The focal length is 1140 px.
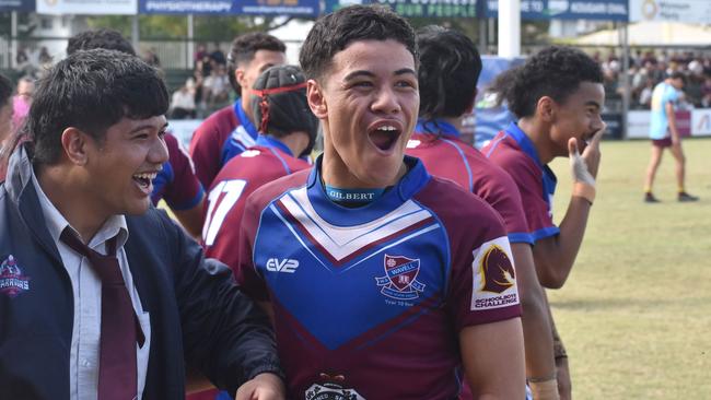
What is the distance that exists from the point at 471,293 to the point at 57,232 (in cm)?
102

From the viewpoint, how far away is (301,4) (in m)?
32.8

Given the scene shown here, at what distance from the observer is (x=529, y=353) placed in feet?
13.1

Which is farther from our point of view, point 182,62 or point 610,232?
point 182,62

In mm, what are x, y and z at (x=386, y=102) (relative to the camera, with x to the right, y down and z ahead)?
(78, -246, 2855)

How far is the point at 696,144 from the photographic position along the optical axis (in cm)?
3200

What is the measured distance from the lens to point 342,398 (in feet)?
9.46

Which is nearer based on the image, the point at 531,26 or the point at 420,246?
the point at 420,246

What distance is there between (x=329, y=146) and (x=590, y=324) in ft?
20.6

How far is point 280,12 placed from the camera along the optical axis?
32375 mm

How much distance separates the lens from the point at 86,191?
281 centimetres

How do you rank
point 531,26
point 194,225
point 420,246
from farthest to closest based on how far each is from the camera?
point 531,26 → point 194,225 → point 420,246

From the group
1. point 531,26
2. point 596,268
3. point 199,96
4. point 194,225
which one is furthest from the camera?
point 531,26

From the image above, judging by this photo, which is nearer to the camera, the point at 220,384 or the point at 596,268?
the point at 220,384

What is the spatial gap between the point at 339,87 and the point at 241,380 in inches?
31.6

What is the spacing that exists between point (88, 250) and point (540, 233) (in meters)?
2.11

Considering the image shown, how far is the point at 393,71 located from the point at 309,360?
77 centimetres

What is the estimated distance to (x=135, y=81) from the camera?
2.84 meters

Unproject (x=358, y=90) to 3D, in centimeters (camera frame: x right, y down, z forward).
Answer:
(1, -28, 291)

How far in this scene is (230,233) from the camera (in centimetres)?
439

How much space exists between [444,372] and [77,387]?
2.97ft

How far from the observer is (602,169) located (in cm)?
2395

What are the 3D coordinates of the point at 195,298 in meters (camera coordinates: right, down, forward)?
(-0.43, 0.27, 3.08)
